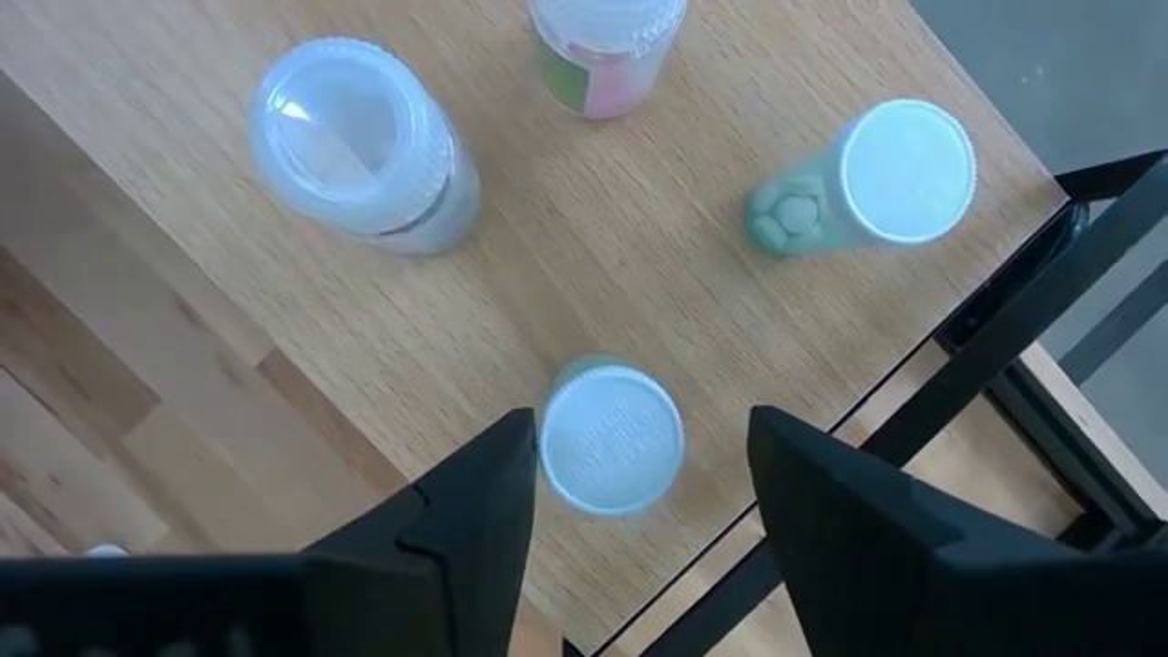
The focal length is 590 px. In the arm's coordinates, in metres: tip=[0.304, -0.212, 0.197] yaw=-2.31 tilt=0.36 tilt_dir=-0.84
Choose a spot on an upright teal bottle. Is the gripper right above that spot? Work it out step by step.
Upright teal bottle: at (614, 440)
Going straight down, the gripper lands at: (652, 431)
Offset right in the image: about -0.007 m
Offset up in the image: about -0.001 m
Image right, in the arm's axes = (cos(yaw), sin(yaw)) = (cos(-2.31), sin(-2.31)) = (-0.674, -0.739)
Image up, in the arm's axes = (-sin(yaw), cos(yaw)) = (0.739, -0.674)
Move = offset right * image right + offset up * image up = -0.007 * (-0.674, -0.739) + (-0.001) * (0.739, -0.674) = (0.004, 0.006) m
New position = tip + move = (0.304, -0.212) + (0.004, 0.006) = (0.308, -0.206) m
Distance to move = sqrt(0.004^2 + 0.006^2) = 0.007 m
Lined up (within 0.02 m)? 0.007 < 0.02, so yes
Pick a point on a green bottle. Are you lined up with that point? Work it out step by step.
Green bottle: at (876, 177)
Going straight down, the gripper lands at: (652, 431)
Offset right in the image: about 0.040 m
Offset up in the image: about 0.047 m
Image right, in the arm's axes = (cos(yaw), sin(yaw)) = (cos(-2.31), sin(-2.31)) = (-0.674, -0.739)
Image up, in the arm's axes = (-sin(yaw), cos(yaw)) = (0.739, -0.674)
Move = offset right * image right + offset up * image up = 0.040 * (-0.674, -0.739) + 0.047 * (0.739, -0.674) = (0.008, -0.061) m
New position = tip + move = (0.304, -0.212) + (0.008, -0.061) = (0.312, -0.273) m
Distance to move = sqrt(0.008^2 + (-0.061)^2) = 0.062 m
Lined up (within 0.02 m)? 0.062 >= 0.02, so no
